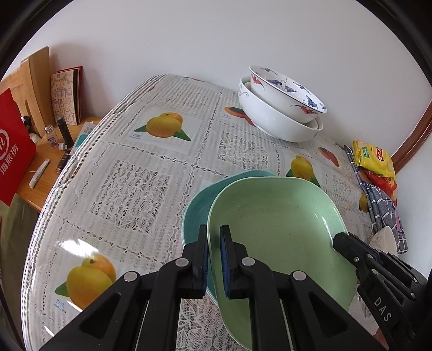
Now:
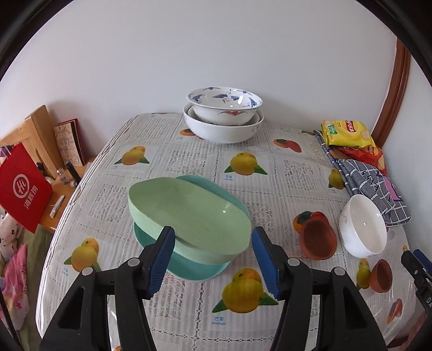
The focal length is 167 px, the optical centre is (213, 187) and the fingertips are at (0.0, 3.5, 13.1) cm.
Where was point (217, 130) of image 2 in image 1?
[284, 122]
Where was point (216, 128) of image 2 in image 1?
[285, 120]
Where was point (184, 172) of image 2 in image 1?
[245, 167]
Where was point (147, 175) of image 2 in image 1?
[192, 160]
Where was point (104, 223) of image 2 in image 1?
[119, 230]
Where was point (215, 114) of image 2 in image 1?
[286, 103]
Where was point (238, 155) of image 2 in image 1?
[296, 157]
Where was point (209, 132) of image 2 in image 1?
[273, 121]
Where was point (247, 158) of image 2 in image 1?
[304, 163]
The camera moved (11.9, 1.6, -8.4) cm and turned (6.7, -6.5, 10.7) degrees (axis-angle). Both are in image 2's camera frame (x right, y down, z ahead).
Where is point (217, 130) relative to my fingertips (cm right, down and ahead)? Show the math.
In image 1: (284, 122)
Lens distortion: too large to triangulate
Depth by eye: about 31.7 cm
Right of the camera: about 0.9 cm
Down from the camera: about -11.5 cm
From the fingertips = (right, down, depth) - fingertips = (0.9, -11.5, 31.7) - (0.0, 3.5, 13.1) = (0.9, -15.0, 18.6) cm
Would the fingertips close on that exact spot? no
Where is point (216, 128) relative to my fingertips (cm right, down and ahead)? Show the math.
In image 1: (285, 120)
Lens distortion: too large to triangulate
Depth by eye: about 31.4 cm
Right of the camera: about 0.7 cm
Down from the camera: about -11.7 cm
From the fingertips = (right, down, depth) - fingertips = (0.7, -11.7, 31.4) - (0.0, 3.5, 13.1) = (0.7, -15.2, 18.3) cm
Would the fingertips close on that exact spot? no
